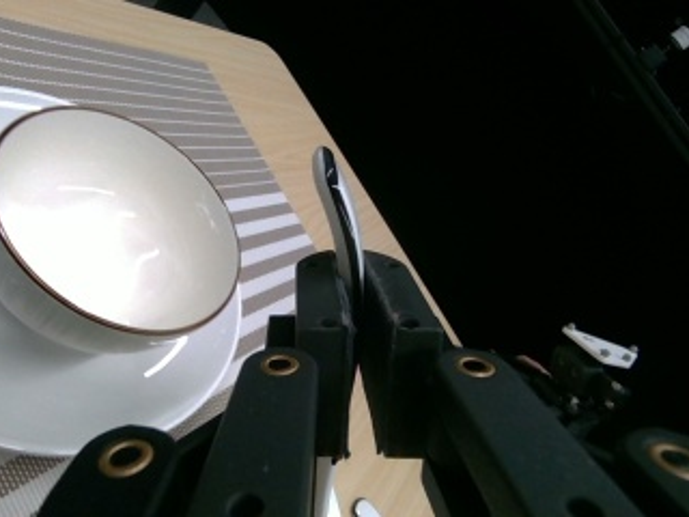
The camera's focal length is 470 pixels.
Tell me the distance from the viewpoint to the point at (31,446). Roughly is fine. Use a full sentence.
From the viewpoint of this photo, the point at (31,446) is 0.17 m away.

Tell me the distance from the viewpoint to the point at (291,98). Roughly is fine. Use a full sentence.
From the viewpoint of this photo, the point at (291,98) is 0.56 m away.

Tell me the distance from the viewpoint to the point at (158,367). Roughly is fine. Use a full sentence.
From the viewpoint of this photo, the point at (158,367) is 0.24 m away.

Tell me the distance from the viewpoint to the point at (41,184). Roughly is fine. Use a full sentence.
From the viewpoint of this photo, the point at (41,184) is 0.18 m away.

Tell me the distance from the viewpoint to the point at (153,65). Roughly is fine. Use a full sentence.
From the viewpoint of this photo, the point at (153,65) is 0.38 m away.

Tell me the distance from the viewpoint to the point at (339,390). Roughly is fine. Use a full sentence.
From the viewpoint of this photo, the point at (339,390) is 0.08 m away.

What's the depth of the point at (212,360) in this frame? Roughly is fine. Use a full sentence.
The depth of the point at (212,360) is 0.26 m.

